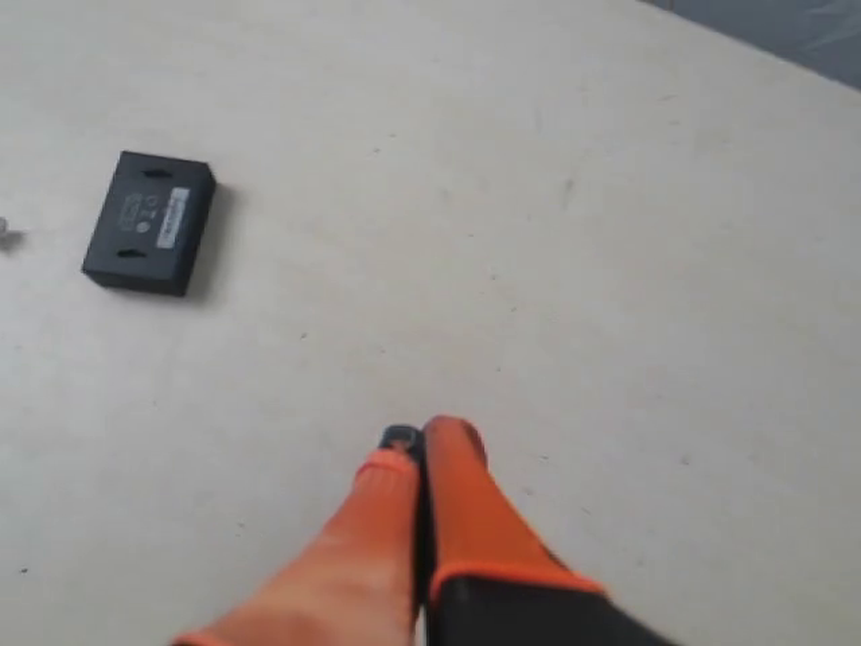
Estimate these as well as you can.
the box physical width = 6.0 centimeters
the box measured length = 8.5 centimeters
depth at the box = 39.7 centimeters
